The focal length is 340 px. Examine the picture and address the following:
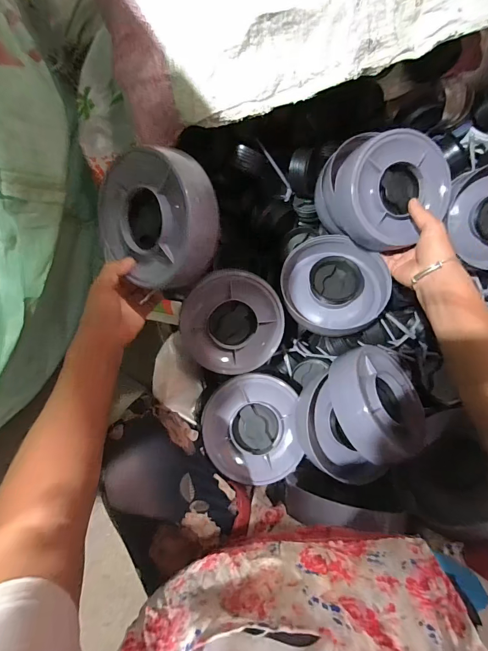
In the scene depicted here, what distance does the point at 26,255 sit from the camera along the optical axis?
0.39 meters

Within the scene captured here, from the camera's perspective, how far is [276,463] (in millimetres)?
481

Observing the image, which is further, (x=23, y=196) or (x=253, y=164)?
(x=253, y=164)

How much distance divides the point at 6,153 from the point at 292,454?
0.51m

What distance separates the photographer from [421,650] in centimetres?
17.8

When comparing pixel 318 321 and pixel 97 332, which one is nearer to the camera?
pixel 97 332

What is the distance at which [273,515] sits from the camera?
41.7cm

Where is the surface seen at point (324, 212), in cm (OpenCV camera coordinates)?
(13.0, -18.2, 54.4)

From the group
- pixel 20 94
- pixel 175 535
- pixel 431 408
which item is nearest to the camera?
pixel 175 535

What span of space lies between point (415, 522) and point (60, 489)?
407mm

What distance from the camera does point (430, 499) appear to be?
17.04 inches

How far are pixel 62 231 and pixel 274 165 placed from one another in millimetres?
410

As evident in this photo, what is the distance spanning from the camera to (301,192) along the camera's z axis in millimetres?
541

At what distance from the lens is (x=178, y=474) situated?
0.38 meters

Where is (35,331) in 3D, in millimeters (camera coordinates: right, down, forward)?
(-385, 11, 624)

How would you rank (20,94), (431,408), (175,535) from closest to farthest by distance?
(175,535), (20,94), (431,408)

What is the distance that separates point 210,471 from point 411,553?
0.23m

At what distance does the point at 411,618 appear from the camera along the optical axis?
0.650 feet

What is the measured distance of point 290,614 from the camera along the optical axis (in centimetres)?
18.6

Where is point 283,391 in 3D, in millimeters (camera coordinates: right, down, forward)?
(57, 96, 494)

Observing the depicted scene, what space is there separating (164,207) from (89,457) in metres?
0.27

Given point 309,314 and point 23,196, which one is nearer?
point 23,196

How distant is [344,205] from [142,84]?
1.053 feet
